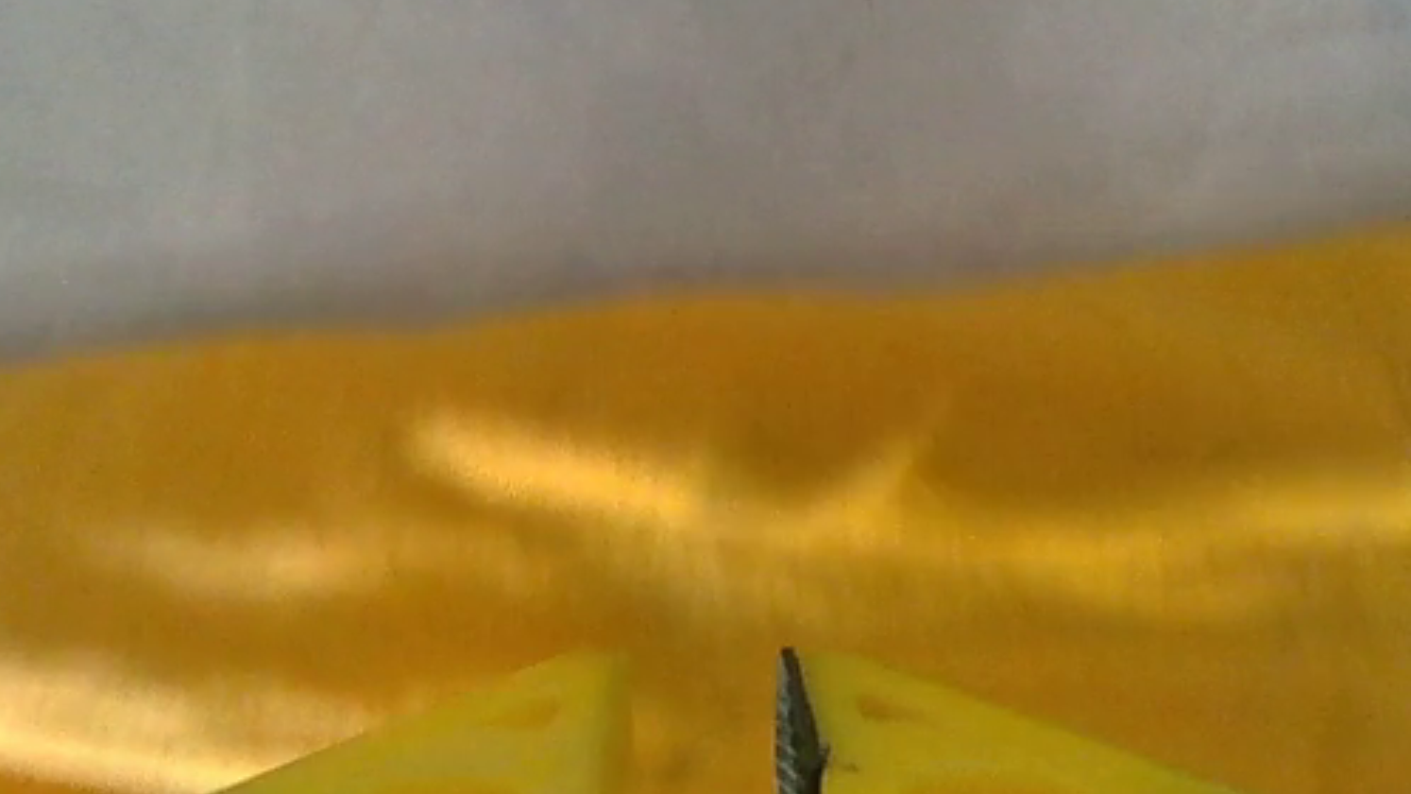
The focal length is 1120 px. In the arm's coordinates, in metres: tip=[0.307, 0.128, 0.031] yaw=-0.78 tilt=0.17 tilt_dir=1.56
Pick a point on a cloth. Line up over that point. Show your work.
Cloth: at (647, 483)
Going straight down, the gripper lands at: (716, 652)
Offset right in the picture ≈ -0.006 m
Offset up in the picture ≈ 0.015 m
Picture right, in the arm's axes = (cos(yaw), sin(yaw)) = (cos(-0.78), sin(-0.78)) = (0.711, -0.703)
Picture up, in the arm's axes = (-sin(yaw), cos(yaw)) = (0.703, 0.711)
Move = offset right × picture right + offset up × picture up = -0.006 × (0.711, -0.703) + 0.015 × (0.703, 0.711) = (0.006, 0.015) m
Target = tip + move = (0.307, 0.128) + (0.006, 0.015) = (0.313, 0.143) m
Length of the move = √(0.006² + 0.015²) = 0.016 m
Lined up before the move (within 0.02 m)? 0.016 < 0.02, so yes
